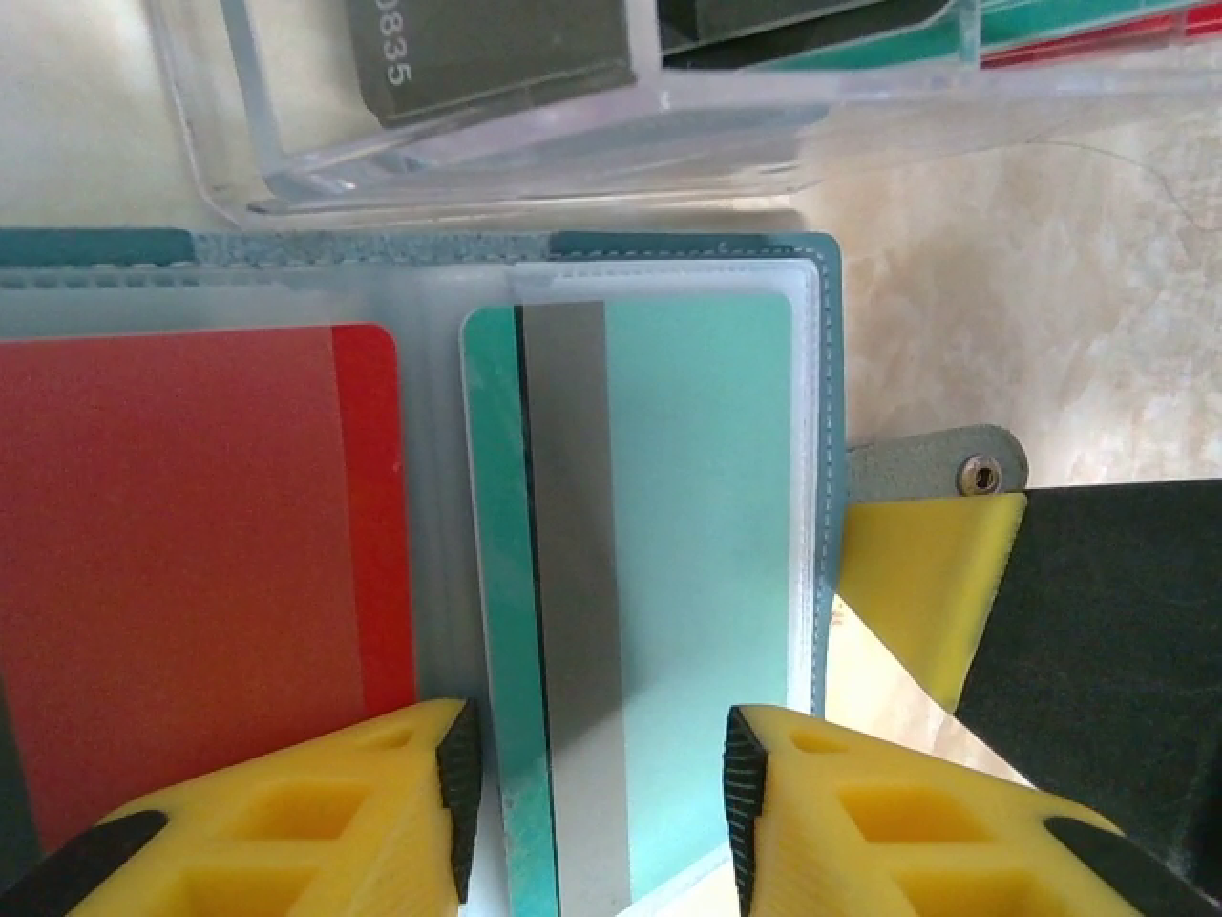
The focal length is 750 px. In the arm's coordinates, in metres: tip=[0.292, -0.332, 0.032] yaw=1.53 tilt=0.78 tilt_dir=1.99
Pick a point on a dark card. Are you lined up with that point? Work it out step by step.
Dark card: at (497, 46)
Spot straight below the gripper: (585, 728)
Offset right in the image ≈ -0.020 m
Offset up in the image ≈ 0.073 m
Image right, in the arm's axes = (cos(yaw), sin(yaw)) = (cos(1.53), sin(1.53)) = (0.041, 0.999)
Image up, in the arm's axes = (-sin(yaw), cos(yaw)) = (-0.999, 0.041)
Move = offset right × image right + offset up × image up = -0.020 × (0.041, 0.999) + 0.073 × (-0.999, 0.041) = (-0.074, -0.017) m
Target = tip + move = (0.292, -0.332) + (-0.074, -0.017) = (0.218, -0.349) m
Distance to move = √((-0.074)² + (-0.017)²) = 0.076 m
Lined up (within 0.02 m)? 0.076 ≥ 0.02, so no
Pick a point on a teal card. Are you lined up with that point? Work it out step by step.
Teal card: at (659, 574)
Spot straight below the gripper: (585, 728)
Offset right in the image ≈ 0.012 m
Offset up in the image ≈ 0.018 m
Image right, in the arm's axes = (cos(yaw), sin(yaw)) = (cos(1.53), sin(1.53)) = (0.041, 0.999)
Image up, in the arm's axes = (-sin(yaw), cos(yaw)) = (-0.999, 0.041)
Move = offset right × image right + offset up × image up = 0.012 × (0.041, 0.999) + 0.018 × (-0.999, 0.041) = (-0.017, 0.013) m
Target = tip + move = (0.292, -0.332) + (-0.017, 0.013) = (0.275, -0.319) m
Distance to move = √((-0.017)² + 0.013²) = 0.021 m
Lined up (within 0.02 m)? 0.021 ≥ 0.02, so no
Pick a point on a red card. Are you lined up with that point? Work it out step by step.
Red card: at (193, 574)
Spot straight below the gripper: (585, 728)
Offset right in the image ≈ -0.043 m
Offset up in the image ≈ 0.027 m
Image right, in the arm's axes = (cos(yaw), sin(yaw)) = (cos(1.53), sin(1.53)) = (0.041, 0.999)
Image up, in the arm's axes = (-sin(yaw), cos(yaw)) = (-0.999, 0.041)
Move = offset right × image right + offset up × image up = -0.043 × (0.041, 0.999) + 0.027 × (-0.999, 0.041) = (-0.029, -0.042) m
Target = tip + move = (0.292, -0.332) + (-0.029, -0.042) = (0.263, -0.374) m
Distance to move = √((-0.029)² + (-0.042)²) = 0.051 m
Lined up (within 0.02 m)? 0.051 ≥ 0.02, so no
